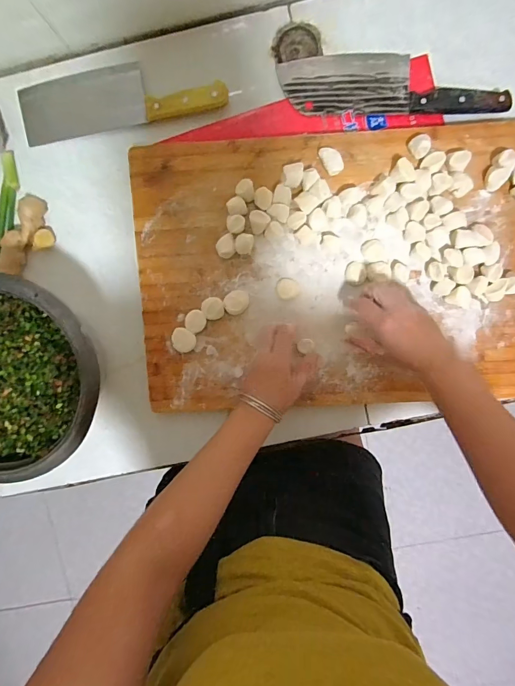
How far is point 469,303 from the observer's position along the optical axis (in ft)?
1.60

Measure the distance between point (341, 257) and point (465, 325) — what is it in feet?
0.65

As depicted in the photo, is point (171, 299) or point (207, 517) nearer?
point (207, 517)

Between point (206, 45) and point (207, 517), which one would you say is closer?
point (207, 517)

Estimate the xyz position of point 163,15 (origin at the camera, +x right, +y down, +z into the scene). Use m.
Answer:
(-0.125, -0.439, 0.483)

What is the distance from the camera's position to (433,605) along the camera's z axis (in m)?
1.34

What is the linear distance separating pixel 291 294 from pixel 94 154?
0.35 m

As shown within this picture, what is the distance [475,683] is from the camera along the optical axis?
127.3 centimetres

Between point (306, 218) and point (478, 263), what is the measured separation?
236 mm

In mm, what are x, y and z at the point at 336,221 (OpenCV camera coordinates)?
(107, -165, 489)

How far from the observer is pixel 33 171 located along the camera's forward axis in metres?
0.53

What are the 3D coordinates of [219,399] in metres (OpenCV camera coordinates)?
(-0.056, 0.083, 0.528)

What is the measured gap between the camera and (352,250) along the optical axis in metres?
0.50

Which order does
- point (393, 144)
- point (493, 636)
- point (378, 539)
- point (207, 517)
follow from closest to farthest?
point (207, 517) < point (393, 144) < point (378, 539) < point (493, 636)

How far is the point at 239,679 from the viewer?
0.733ft

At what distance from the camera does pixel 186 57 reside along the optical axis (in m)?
0.49

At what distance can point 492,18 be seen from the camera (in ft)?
1.60

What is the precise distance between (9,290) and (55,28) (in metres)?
0.33

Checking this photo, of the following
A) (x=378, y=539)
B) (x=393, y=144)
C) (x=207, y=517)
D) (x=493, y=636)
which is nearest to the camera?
(x=207, y=517)

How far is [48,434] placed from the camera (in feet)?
1.56

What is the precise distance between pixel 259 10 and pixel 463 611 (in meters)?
1.76

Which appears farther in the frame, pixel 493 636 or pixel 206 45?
pixel 493 636

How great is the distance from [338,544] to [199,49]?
73.7 cm
